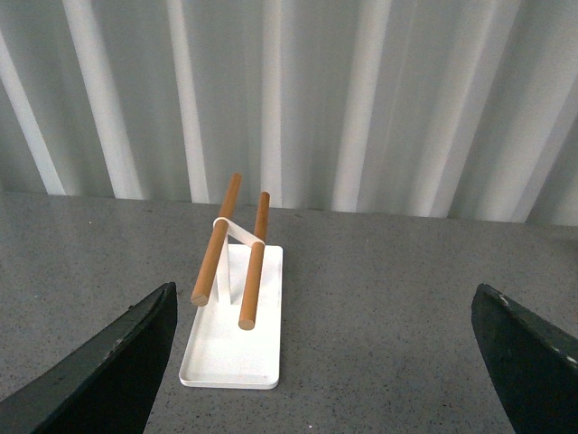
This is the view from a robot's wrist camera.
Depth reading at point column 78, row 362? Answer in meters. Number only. 0.067
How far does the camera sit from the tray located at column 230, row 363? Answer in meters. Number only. 0.405
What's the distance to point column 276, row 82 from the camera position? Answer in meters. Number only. 0.570
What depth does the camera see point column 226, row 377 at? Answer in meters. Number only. 0.390
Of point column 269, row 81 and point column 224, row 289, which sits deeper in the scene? point column 269, row 81
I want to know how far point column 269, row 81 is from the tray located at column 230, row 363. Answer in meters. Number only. 0.421
